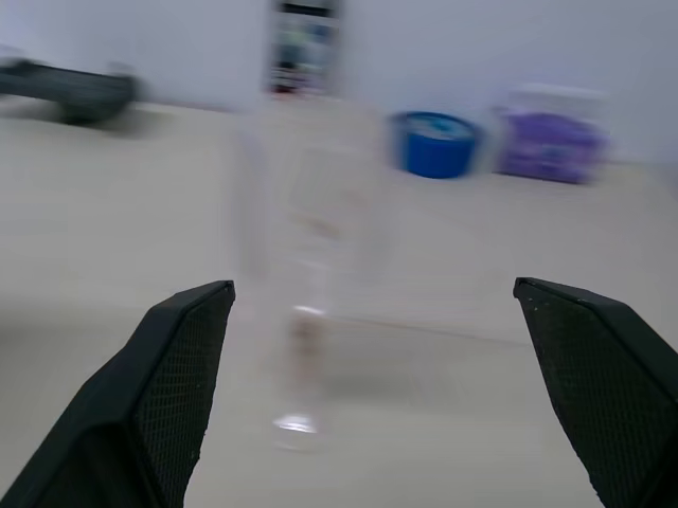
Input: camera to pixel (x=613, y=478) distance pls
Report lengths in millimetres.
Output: Approximately 68 millimetres
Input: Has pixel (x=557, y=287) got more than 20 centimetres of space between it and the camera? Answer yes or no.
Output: No
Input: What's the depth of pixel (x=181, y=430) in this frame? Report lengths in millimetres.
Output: Approximately 69 millimetres
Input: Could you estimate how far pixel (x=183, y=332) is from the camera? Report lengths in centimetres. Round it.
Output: Approximately 7 centimetres
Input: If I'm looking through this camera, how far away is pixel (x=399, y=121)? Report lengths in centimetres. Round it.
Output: Approximately 60 centimetres
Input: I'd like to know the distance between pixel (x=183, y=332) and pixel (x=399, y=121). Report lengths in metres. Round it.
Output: Approximately 0.58 metres
